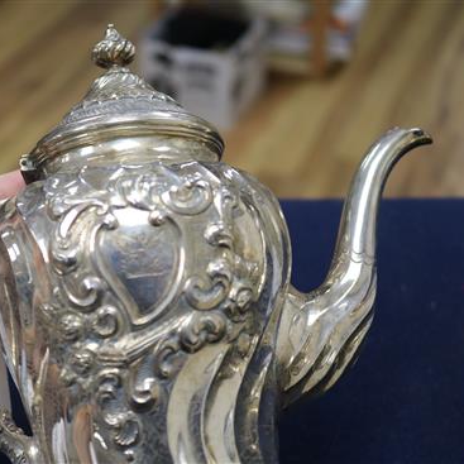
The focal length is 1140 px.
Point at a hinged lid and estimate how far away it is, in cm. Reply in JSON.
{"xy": [120, 110], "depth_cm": 52.3}
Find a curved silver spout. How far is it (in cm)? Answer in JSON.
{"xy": [345, 282], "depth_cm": 52.7}
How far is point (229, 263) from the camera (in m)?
0.49
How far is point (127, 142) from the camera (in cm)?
52.0
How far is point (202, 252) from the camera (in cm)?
49.1
